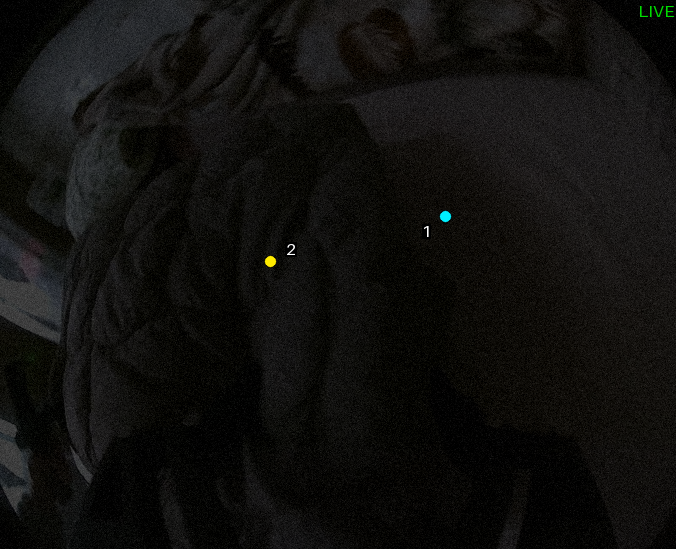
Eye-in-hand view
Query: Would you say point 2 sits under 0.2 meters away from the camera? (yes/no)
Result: yes
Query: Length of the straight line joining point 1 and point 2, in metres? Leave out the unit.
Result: 0.125
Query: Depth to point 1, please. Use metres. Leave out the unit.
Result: 0.166
